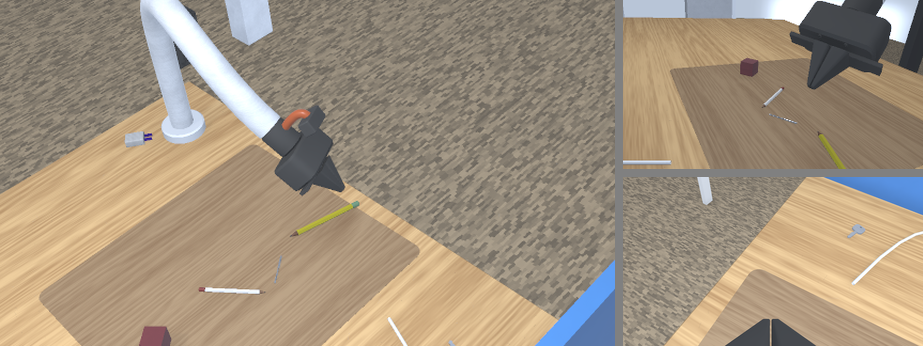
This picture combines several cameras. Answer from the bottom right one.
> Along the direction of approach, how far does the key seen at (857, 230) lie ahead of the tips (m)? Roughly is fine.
0.26 m
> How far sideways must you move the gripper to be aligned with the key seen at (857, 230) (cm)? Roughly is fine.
Right 16 cm
